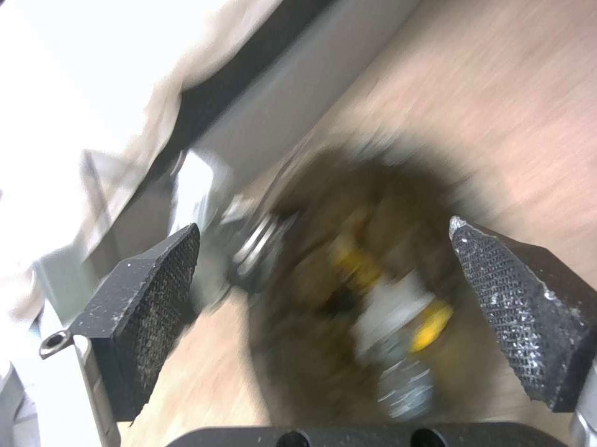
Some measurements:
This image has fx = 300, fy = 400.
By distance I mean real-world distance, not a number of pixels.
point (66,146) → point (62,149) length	1 centimeter
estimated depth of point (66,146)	58 centimeters
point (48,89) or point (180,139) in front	point (48,89)
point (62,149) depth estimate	58 centimeters
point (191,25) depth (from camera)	59 centimeters
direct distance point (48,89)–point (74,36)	9 centimeters
